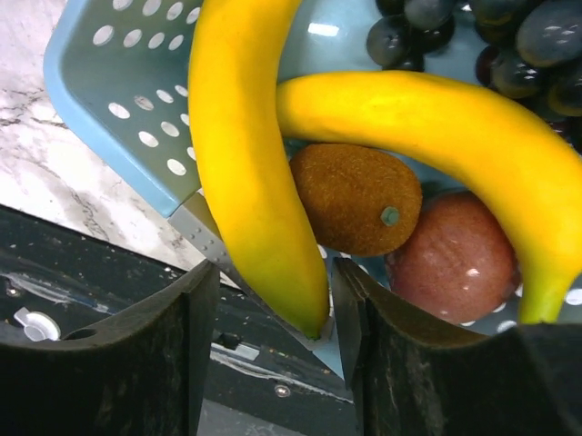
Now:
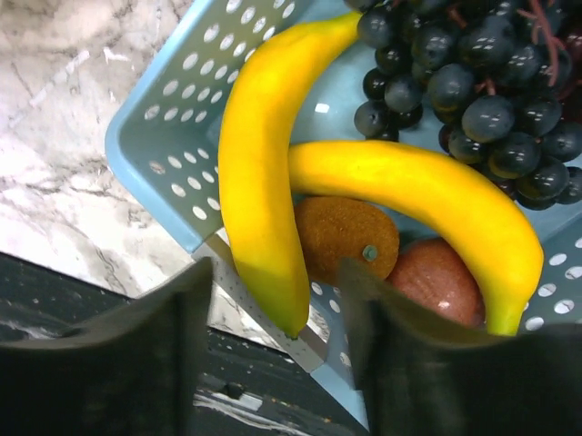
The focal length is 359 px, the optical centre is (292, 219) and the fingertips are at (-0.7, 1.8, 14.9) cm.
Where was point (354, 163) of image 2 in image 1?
[367, 101]
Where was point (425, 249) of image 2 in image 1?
[452, 207]
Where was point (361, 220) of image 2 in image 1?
[379, 175]
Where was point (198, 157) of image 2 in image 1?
[176, 95]
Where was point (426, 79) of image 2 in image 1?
out of view
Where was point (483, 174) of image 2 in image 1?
[536, 113]
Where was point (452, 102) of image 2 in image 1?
[504, 11]
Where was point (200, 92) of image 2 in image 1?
[169, 7]
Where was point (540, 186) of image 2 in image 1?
out of view
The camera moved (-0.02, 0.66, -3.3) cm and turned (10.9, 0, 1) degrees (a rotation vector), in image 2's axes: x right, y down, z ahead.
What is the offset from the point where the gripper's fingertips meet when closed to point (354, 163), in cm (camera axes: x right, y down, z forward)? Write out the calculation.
In image 1: (367, 101)
Lens distortion: small
Without the rotation = (367, 101) rotated by (-10.9, 0, -1) degrees = (362, 172)
Disparity in y = 172 - 163 = 9 px, too small to triangulate
Depth by eye ≈ 17.6 cm
Right of the camera = (x - centre x) · depth / focal length = (354 - 292) · 17.6 / 359 = 3.0 cm
Down from the camera = (y - centre y) · depth / focal length = (163 - 219) · 17.6 / 359 = -2.7 cm
From the fingertips = (right, down, depth) - fingertips = (3.0, -2.7, 17.6) - (-0.7, 1.8, 14.9) = (3.7, -4.5, 2.7) cm
Is that point where the fingertips would close? no
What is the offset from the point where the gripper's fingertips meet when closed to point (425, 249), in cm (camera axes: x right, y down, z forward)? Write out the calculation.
In image 1: (452, 207)
Lens distortion: small
Without the rotation = (452, 207) rotated by (-10.9, 0, -1) degrees = (454, 273)
Disparity in x = 454 - 425 = 29 px
Pixels from centre = 454 - 292 = 162 px
Depth = (focal length · move right - pixels from centre · move ahead) / disparity = (359 · (-0.02) - 162 · (-3.3)) / 29 = (-7.18 - (-534.6)) / 29 = 527.42 / 29 = 18.2 cm
Right of the camera = (x - centre x) · depth / focal length = (425 - 292) · 18.2 / 359 = 6.7 cm
Down from the camera = (y - centre y) · depth / focal length = (249 - 219) · 18.2 / 359 = 1.5 cm
From the fingertips = (right, down, depth) - fingertips = (6.7, 1.5, 18.2) - (-0.7, 1.8, 14.9) = (7.4, -0.3, 3.3) cm
Is that point where the fingertips would close? no
